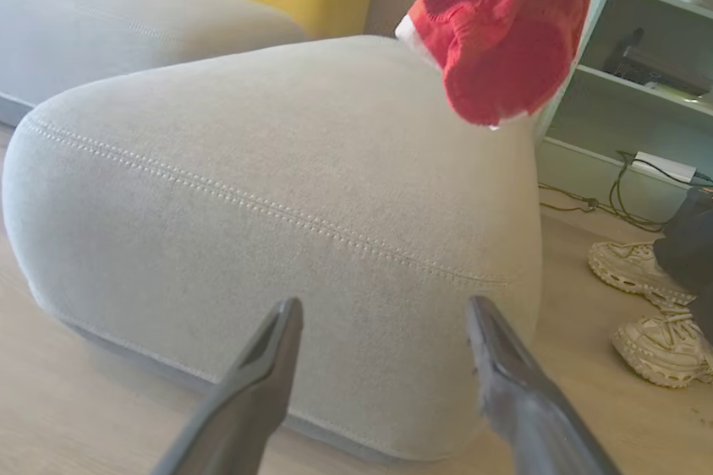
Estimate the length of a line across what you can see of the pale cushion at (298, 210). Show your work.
Actual size ~ 51.5 cm
Edges: (47, 102), (537, 314)
Size in the image = sqrt((537 - 47)**2 + (314 - 102)**2) = 534 px
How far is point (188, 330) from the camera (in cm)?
42.1
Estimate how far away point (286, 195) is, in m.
0.360
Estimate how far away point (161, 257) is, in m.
0.385
